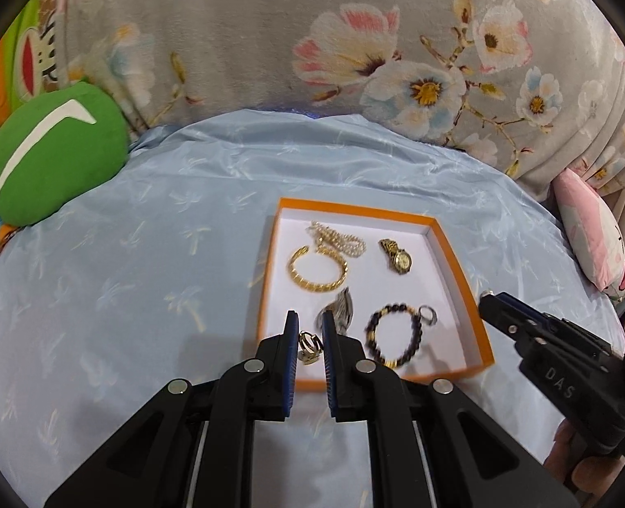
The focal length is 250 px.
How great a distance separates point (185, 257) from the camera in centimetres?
24.7

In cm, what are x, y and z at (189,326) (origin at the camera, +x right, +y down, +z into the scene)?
(-10.7, 6.4, 19.4)

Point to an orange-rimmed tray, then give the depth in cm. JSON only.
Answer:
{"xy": [435, 276], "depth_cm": 27.5}

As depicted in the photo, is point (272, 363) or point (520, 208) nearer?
point (272, 363)

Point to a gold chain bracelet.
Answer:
(318, 268)

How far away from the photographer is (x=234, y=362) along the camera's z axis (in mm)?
180

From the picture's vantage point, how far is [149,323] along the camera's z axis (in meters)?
0.19

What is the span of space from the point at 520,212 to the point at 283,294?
553mm

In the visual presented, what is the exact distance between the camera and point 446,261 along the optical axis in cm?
27.3

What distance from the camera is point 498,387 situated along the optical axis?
176mm

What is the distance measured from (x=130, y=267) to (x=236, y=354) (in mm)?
159

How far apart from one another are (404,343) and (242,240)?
203 millimetres

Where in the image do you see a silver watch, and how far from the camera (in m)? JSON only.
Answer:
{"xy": [342, 309], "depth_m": 0.219}

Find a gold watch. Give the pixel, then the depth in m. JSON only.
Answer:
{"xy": [397, 256], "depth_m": 0.270}

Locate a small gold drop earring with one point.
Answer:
[309, 348]

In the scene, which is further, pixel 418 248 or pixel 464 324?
pixel 418 248

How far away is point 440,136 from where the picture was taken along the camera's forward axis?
0.48m

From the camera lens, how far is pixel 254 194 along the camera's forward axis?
0.34 metres

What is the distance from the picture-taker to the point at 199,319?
0.20 metres

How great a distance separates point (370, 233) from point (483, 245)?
19.2 cm

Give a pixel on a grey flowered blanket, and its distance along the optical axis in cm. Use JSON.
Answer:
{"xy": [350, 60], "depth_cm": 34.3}

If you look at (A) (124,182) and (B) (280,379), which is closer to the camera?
(B) (280,379)

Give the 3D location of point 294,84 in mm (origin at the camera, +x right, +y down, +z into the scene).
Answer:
(-32, -313, 388)
